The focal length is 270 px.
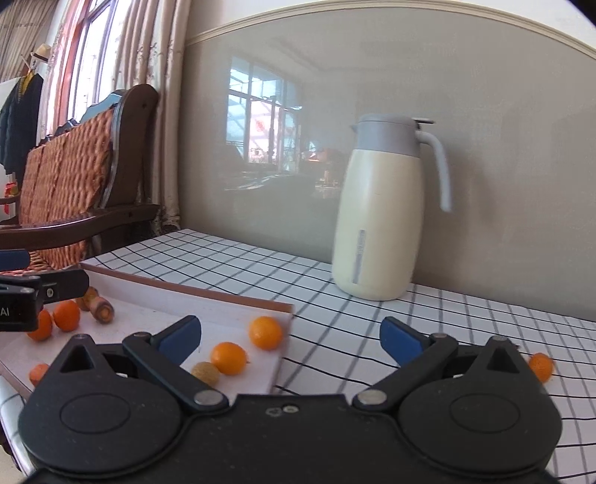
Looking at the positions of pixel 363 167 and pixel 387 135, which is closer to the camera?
pixel 387 135

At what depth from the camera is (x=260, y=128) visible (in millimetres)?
581

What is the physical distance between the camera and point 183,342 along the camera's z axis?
10.5 cm

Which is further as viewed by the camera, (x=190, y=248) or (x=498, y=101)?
(x=190, y=248)

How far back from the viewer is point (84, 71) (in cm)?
128.8

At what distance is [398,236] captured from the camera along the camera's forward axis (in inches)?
14.61

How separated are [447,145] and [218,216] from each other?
0.556 meters

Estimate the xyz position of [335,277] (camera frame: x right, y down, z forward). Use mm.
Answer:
(71, 40, 442)

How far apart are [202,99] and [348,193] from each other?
51.1 centimetres

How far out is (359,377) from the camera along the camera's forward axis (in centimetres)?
25.2

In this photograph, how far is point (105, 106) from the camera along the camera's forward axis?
0.661 meters

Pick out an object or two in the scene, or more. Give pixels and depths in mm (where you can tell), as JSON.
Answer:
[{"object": "curtained window", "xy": [84, 56]}, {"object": "woven-backed wooden bench", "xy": [75, 179], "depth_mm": 656}, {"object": "glossy grey wall panel", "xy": [503, 130], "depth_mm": 350}]

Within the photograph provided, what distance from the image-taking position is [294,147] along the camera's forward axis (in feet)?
1.825

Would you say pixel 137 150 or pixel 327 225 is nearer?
pixel 327 225

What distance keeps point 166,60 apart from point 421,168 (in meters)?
0.727

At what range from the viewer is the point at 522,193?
1.182 ft

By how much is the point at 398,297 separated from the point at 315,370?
0.216 meters

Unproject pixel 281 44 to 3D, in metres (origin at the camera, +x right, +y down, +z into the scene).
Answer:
(-0.020, -0.467, 0.498)
